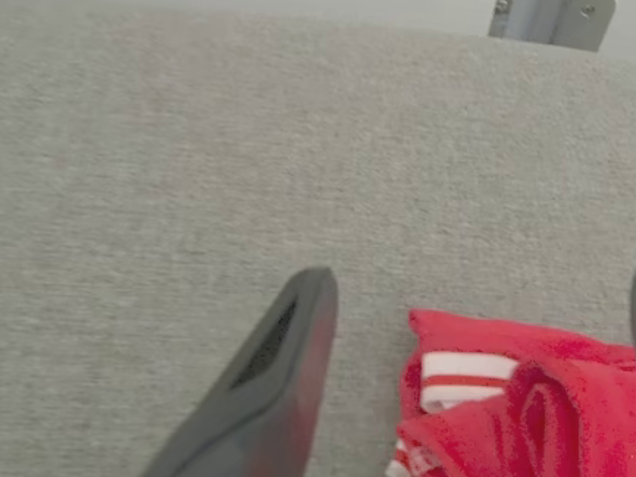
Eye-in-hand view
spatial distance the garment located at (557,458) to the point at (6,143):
23.2 centimetres.
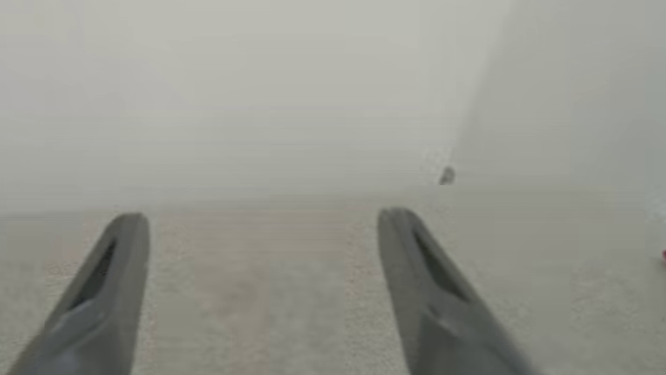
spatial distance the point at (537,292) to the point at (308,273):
14.9 centimetres.
